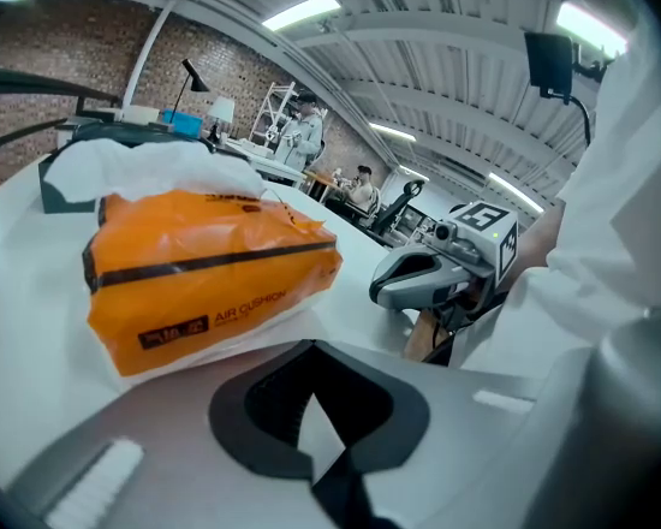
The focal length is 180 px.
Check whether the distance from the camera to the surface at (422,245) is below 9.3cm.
Nope
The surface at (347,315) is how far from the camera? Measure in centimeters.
20.3
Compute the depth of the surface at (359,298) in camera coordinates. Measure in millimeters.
246
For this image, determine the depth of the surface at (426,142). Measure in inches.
145.5
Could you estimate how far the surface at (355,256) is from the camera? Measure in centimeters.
36.7
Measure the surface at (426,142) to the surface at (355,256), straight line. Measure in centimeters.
503.4
